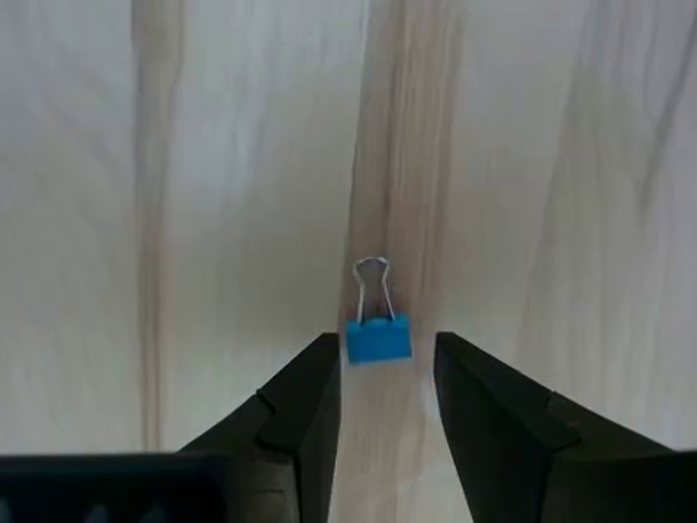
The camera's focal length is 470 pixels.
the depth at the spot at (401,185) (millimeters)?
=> ~108 millimeters
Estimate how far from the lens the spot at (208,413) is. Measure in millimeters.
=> ~119 millimeters
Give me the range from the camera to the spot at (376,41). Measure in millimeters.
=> ~99 millimeters
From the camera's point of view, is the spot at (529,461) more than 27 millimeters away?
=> yes
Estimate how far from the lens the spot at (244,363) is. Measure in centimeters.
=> ~11.6 centimeters
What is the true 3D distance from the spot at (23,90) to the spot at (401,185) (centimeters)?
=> ~8.2 centimeters
